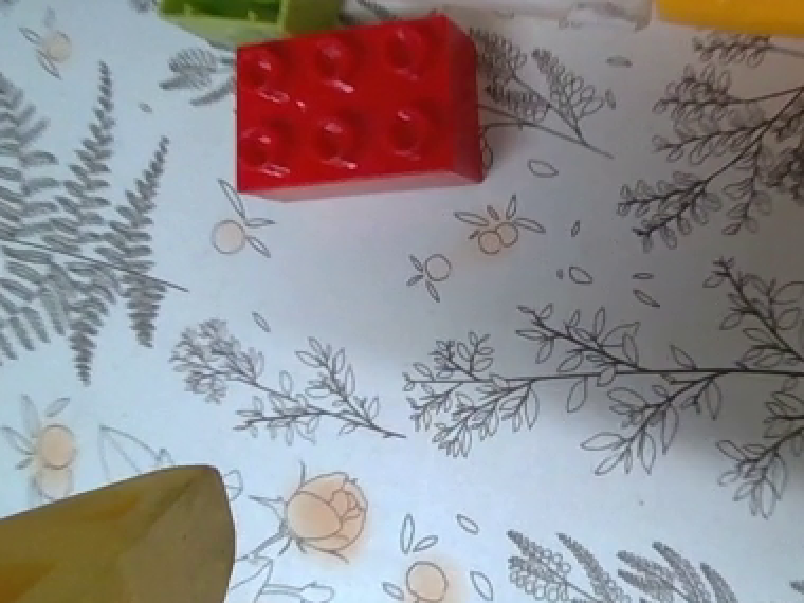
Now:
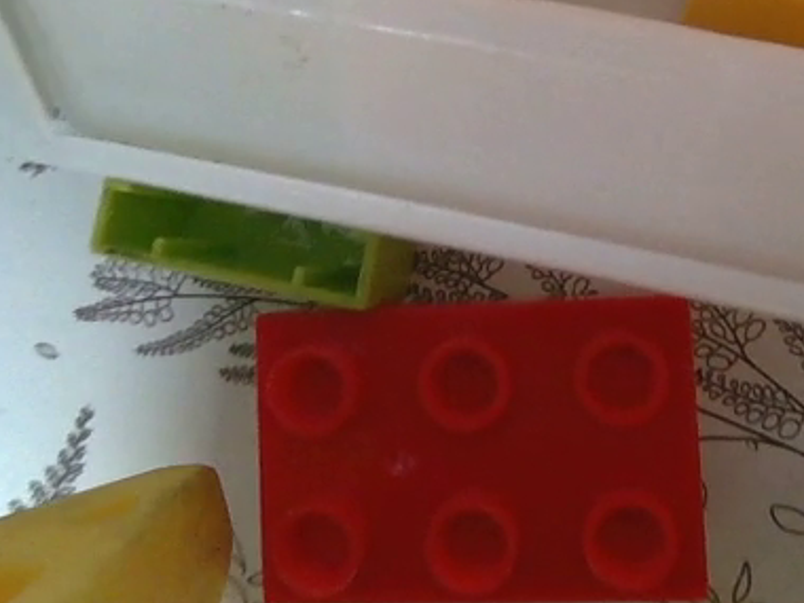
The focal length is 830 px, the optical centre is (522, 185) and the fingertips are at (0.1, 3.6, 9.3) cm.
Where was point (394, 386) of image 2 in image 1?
[297, 68]
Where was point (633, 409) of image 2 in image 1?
[408, 66]
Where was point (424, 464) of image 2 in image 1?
[307, 105]
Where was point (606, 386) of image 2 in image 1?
[398, 59]
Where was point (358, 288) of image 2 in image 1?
[279, 18]
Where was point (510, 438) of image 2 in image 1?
[350, 89]
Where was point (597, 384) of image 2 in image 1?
[394, 58]
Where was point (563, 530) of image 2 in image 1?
[376, 134]
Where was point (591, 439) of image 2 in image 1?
[390, 86]
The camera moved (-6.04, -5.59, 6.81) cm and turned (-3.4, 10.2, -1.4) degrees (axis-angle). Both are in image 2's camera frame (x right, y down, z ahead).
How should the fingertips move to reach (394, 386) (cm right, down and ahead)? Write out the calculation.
Match in image 1: (297, 68)
Lens distortion: small
Corrected for the turn = (297, 68) rotated by (3.4, -10.2, 1.4) degrees = (129, 0)
Shift in y = 0 − 386 = -386 px
Pixels from centre = 0 − 185 = -185 px
Depth = (focal length × move down − pixels from centre × move ahead) ÷ shift = (830 × (-5.59) − (-185) × 6.81) ÷ (-386) = (-4639.7 − (-1259.85)) ÷ (-386) = -3379.85 ÷ (-386) = 8.8 cm
Right of the camera = (x − centre x) × depth ÷ focal length = (394 − 522) × 8.8 ÷ 830 = -1.4 cm
Down from the camera = (y − centre y) × depth ÷ focal length = (386 − 185) × 8.8 ÷ 830 = 2.1 cm
Offset = (right, down, depth) − fingertips = (-1.4, 2.1, 8.8) − (0.1, 3.6, 9.3) = (-1.5, -1.5, -0.5) cm
Between the fingers? maybe
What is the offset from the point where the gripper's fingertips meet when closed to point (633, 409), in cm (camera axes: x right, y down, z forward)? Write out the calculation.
Match in image 1: (408, 66)
Lens distortion: small
Corrected for the turn = (408, 66) rotated by (3.4, -10.2, 1.4) degrees = (254, 4)
Shift in y = 4 − 409 = -405 px
Pixels from centre = 4 − 185 = -181 px
Depth = (focal length × move down − pixels from centre × move ahead) ÷ shift = (830 × (-5.59) − (-181) × 6.81) ÷ (-405) = (-4639.7 − (-1232.61)) ÷ (-405) = -3407.09 ÷ (-405) = 8.4 cm
Right of the camera = (x − centre x) × depth ÷ focal length = (633 − 522) × 8.4 ÷ 830 = 1.1 cm
Down from the camera = (y − centre y) × depth ÷ focal length = (409 − 185) × 8.4 ÷ 830 = 2.3 cm
Offset = (right, down, depth) − fingertips = (1.1, 2.3, 8.4) − (0.1, 3.6, 9.3) = (1.0, -1.3, -0.9) cm
Between the fingers? maybe
